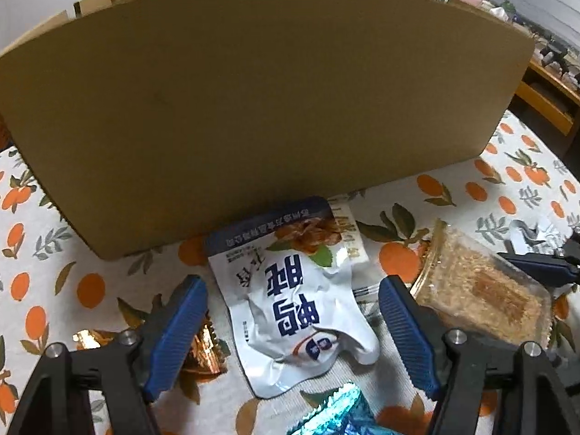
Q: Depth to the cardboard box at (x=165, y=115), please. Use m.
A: 0.087 metres.
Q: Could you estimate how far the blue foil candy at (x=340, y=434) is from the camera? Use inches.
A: 3.2 inches.
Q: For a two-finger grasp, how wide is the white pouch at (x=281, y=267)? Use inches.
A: 2.3 inches.
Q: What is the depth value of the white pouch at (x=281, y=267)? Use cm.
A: 12.3 centimetres.
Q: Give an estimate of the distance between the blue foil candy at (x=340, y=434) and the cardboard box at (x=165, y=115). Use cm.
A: 13.4 centimetres.
